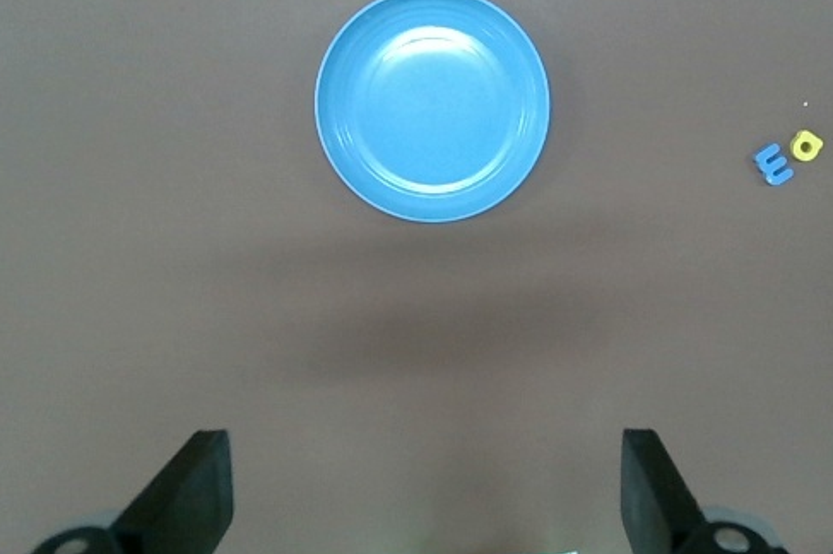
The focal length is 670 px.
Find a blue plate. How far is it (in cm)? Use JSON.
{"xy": [433, 88], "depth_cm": 57.2}
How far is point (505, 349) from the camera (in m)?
0.62
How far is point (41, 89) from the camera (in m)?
0.56
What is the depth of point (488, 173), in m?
0.58
